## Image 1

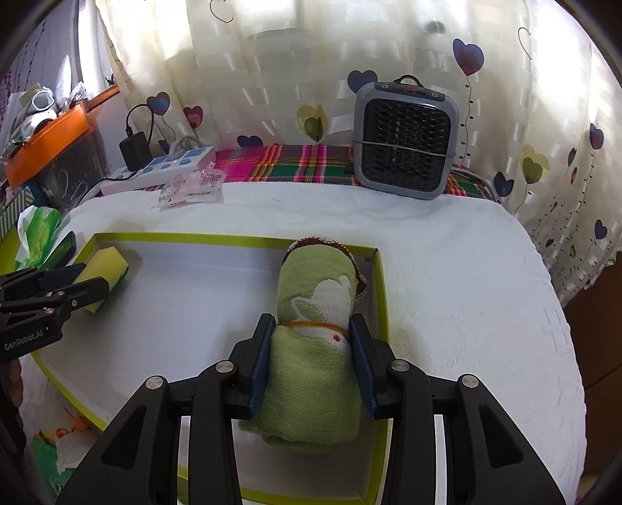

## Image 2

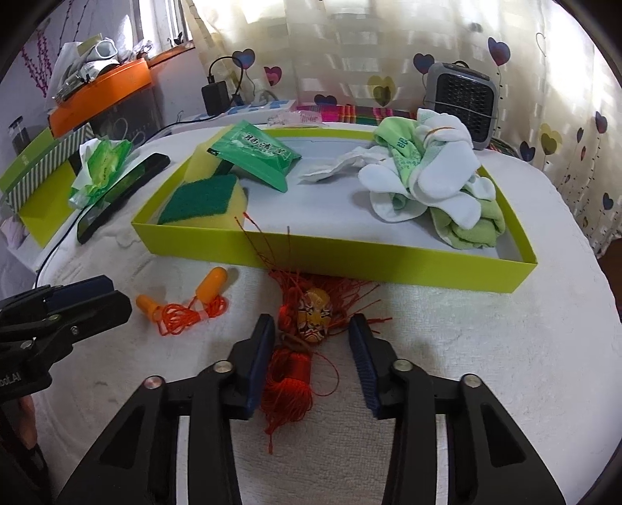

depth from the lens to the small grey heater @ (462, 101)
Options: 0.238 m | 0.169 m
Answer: 0.238 m
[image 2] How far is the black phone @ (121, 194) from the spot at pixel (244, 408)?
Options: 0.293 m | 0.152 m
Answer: 0.293 m
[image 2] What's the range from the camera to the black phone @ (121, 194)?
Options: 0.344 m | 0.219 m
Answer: 0.219 m
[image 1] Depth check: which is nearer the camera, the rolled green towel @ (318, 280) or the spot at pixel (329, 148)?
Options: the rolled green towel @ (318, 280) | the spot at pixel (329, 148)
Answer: the rolled green towel @ (318, 280)
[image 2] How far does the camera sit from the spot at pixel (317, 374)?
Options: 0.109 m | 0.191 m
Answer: 0.109 m
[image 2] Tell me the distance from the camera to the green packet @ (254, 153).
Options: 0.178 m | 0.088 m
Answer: 0.178 m
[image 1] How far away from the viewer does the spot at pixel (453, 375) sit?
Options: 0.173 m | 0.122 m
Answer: 0.122 m
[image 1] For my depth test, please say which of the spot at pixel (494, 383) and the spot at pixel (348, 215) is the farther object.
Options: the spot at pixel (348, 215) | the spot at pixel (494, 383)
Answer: the spot at pixel (348, 215)
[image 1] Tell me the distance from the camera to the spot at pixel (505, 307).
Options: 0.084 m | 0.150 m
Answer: 0.150 m
